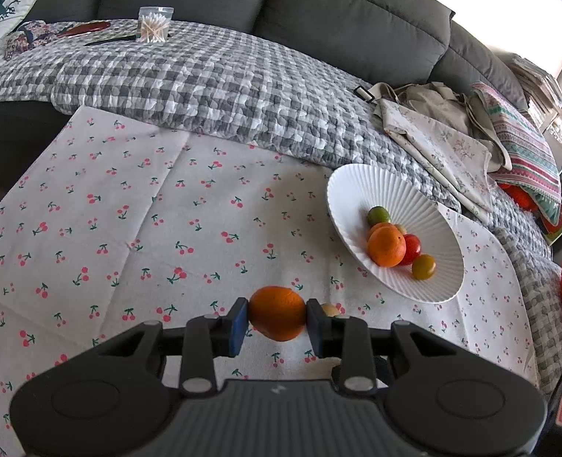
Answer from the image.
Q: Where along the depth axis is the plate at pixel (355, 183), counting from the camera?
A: About 35.6 cm
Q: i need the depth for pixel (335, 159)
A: About 38.9 cm
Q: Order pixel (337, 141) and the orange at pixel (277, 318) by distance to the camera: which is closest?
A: The orange at pixel (277, 318)
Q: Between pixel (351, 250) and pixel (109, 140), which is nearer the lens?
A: Pixel (351, 250)
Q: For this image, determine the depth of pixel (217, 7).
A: About 61.2 cm
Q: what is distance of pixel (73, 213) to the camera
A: About 22.0 cm
